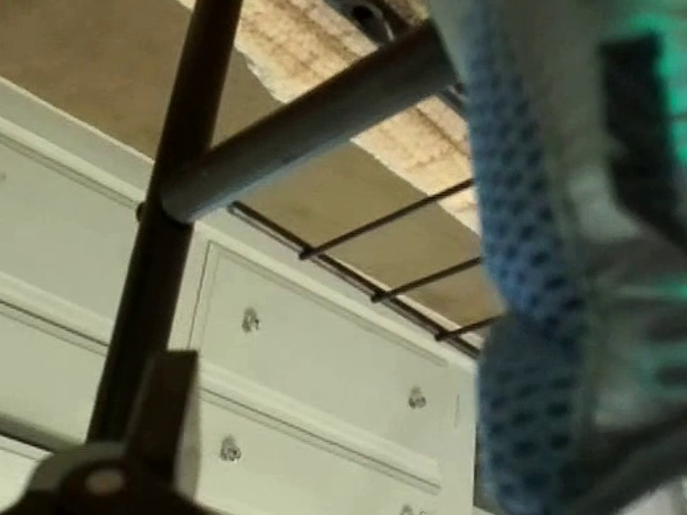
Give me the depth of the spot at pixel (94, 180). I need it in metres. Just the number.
1.73
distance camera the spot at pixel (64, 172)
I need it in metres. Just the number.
1.69
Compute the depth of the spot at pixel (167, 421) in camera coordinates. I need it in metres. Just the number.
0.13
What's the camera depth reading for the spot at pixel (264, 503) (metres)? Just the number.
1.73
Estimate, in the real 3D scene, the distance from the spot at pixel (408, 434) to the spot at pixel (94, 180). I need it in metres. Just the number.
0.85
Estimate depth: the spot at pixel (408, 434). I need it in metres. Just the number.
2.06
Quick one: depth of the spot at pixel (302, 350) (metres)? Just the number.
1.94
